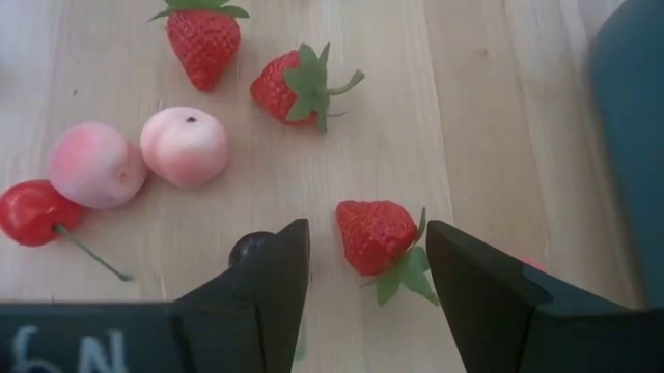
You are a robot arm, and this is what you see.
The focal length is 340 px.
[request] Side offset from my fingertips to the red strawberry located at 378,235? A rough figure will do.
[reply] Best guess: 7 mm to the right.
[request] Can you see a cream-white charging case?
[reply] nope
